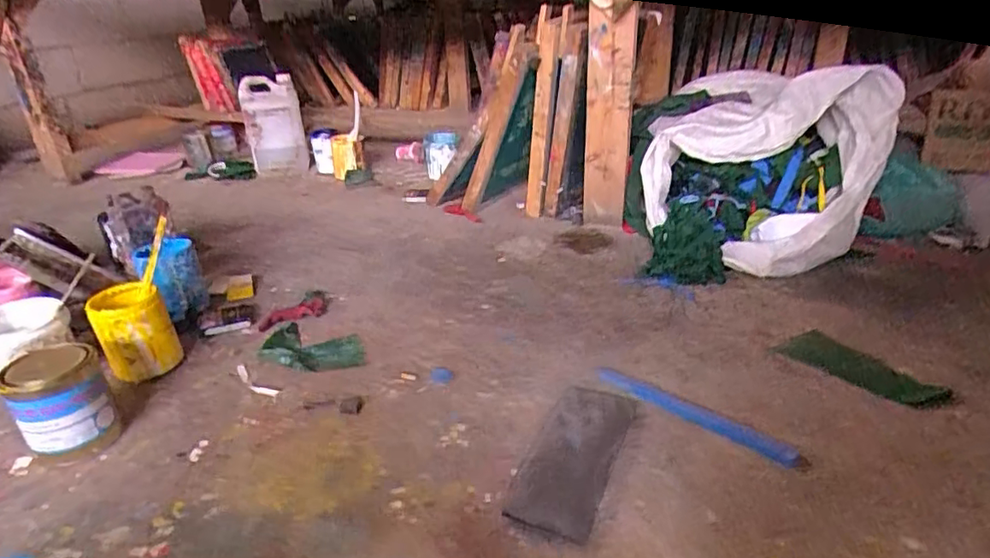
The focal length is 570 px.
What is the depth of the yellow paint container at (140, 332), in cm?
93.9
